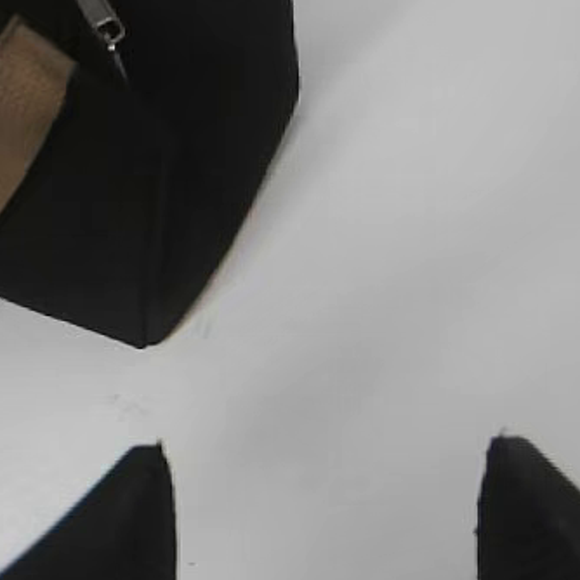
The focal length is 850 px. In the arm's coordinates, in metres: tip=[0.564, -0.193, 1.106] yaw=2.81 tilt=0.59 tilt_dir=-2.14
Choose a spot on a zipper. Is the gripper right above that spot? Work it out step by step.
Zipper: pixel (89, 2)
Where the gripper would land: (221, 476)
Error right in the image: about -0.050 m
Error up in the image: about 0.150 m
Image right, in the arm's axes = (cos(yaw), sin(yaw)) = (cos(2.81), sin(2.81)) = (-0.946, 0.326)
Image up, in the arm's axes = (-sin(yaw), cos(yaw)) = (-0.326, -0.946)
Move = error right * image right + error up * image up = -0.050 * (-0.946, 0.326) + 0.150 * (-0.326, -0.946) = (-0.002, -0.158) m
Goal = tip + move = (0.564, -0.193) + (-0.002, -0.158) = (0.562, -0.351) m
Length of the move = sqrt((-0.002)^2 + (-0.158)^2) = 0.158 m
Lined up (within 0.02 m)? 0.158 >= 0.02, so no
